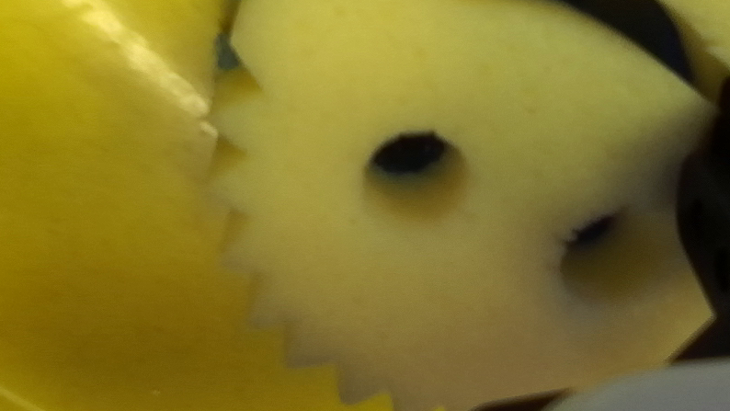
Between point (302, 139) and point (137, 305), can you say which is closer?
point (302, 139)

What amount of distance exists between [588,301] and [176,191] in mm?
78

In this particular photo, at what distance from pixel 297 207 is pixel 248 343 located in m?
0.05

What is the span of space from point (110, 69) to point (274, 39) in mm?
46

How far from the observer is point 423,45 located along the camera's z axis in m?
0.14

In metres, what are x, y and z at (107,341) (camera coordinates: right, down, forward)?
(-0.051, 0.027, 0.195)

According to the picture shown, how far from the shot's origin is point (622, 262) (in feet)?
0.54

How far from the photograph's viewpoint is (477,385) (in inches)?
6.84

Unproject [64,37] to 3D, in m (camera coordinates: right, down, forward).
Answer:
(-0.052, -0.029, 0.169)

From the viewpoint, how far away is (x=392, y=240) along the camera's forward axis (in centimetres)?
15.8

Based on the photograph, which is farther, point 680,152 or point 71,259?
point 71,259

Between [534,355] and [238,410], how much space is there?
6.8 centimetres

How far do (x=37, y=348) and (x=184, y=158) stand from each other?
4.9 cm

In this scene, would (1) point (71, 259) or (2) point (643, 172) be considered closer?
(2) point (643, 172)

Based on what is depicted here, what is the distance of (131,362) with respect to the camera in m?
0.20

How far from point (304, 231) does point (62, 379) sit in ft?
0.23

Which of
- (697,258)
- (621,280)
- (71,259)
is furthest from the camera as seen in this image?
(71,259)

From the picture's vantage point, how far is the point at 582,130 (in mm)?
148

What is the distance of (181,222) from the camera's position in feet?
0.61

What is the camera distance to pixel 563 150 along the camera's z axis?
0.15 metres

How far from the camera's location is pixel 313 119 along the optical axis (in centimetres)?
14.6

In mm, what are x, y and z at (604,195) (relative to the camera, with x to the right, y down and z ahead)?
(38, -2, 154)

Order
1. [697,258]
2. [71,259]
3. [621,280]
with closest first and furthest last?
[697,258], [621,280], [71,259]
